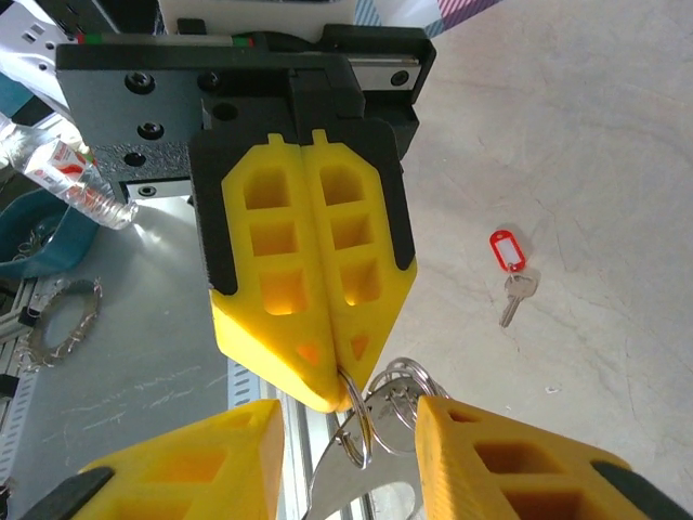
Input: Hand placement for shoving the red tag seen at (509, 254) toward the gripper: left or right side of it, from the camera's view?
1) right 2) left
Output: 1
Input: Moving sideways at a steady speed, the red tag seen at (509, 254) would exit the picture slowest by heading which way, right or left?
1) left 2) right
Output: 1
